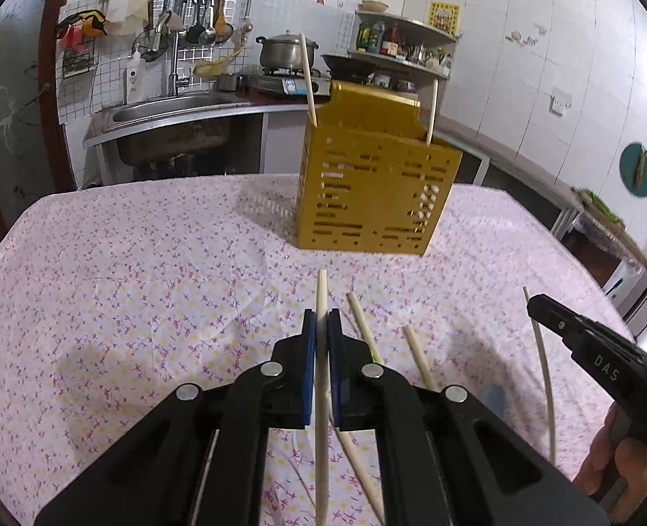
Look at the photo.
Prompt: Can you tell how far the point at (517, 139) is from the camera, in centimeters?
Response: 133.1cm.

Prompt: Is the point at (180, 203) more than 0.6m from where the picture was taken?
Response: No.

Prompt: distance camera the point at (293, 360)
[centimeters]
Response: 8.7cm.

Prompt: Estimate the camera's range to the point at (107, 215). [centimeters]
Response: 27.0cm.

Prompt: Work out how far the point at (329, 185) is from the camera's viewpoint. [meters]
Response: 0.243m.

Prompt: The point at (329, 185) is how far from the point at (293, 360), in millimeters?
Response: 188mm.

